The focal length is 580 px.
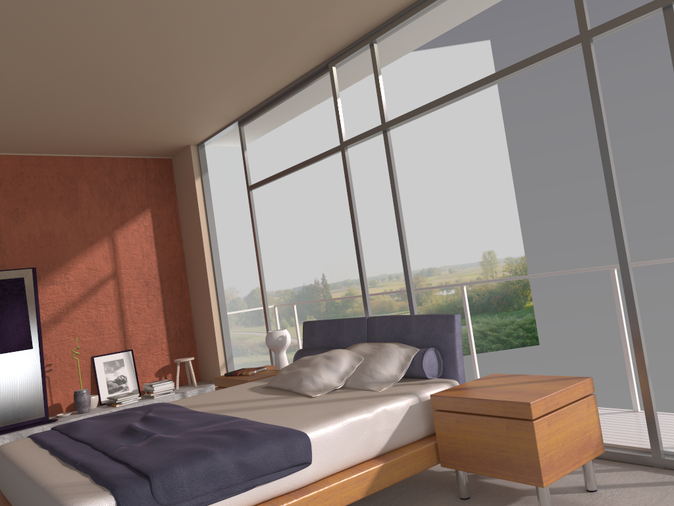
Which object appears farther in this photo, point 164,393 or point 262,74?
point 164,393

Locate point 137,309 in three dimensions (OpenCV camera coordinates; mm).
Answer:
(-2398, 676, 7008)

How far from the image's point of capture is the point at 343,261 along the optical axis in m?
23.9

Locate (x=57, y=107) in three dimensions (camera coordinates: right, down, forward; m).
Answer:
(-2.51, -1.31, 5.25)

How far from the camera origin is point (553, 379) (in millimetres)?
3081

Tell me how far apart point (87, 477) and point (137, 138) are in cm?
477

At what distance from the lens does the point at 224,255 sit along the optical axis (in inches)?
947

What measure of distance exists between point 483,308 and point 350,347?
20420 mm

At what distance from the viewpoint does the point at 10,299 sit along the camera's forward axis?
5.84m

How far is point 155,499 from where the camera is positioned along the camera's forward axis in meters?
2.27

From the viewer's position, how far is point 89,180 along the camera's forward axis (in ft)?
22.5

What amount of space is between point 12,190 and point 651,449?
6379 mm

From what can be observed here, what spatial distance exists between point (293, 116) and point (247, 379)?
3.12 meters

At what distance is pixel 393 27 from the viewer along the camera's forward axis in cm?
441

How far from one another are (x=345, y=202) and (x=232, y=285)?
18.9 ft

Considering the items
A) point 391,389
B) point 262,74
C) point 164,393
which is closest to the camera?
point 391,389

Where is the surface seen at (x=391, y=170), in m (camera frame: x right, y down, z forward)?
(0.43, -0.65, 4.60)

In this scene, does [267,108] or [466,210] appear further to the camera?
[466,210]

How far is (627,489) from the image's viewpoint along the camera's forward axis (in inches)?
115

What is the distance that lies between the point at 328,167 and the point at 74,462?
21.9 metres

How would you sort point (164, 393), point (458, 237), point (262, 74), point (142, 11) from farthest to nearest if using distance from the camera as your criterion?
point (458, 237)
point (164, 393)
point (262, 74)
point (142, 11)

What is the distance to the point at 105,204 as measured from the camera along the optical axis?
6.94 metres

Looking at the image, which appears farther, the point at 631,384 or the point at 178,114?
the point at 178,114
